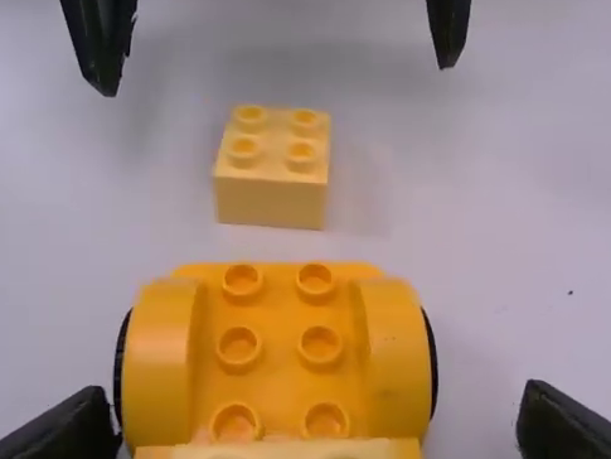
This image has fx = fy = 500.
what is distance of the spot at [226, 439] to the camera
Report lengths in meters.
0.088 m
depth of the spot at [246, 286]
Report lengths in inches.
4.5 in
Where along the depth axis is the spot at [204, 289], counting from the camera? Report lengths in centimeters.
10.7 cm
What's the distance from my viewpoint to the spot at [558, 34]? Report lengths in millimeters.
253 mm
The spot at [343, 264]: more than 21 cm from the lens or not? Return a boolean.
False
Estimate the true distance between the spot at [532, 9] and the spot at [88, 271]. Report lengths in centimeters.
26.6 cm
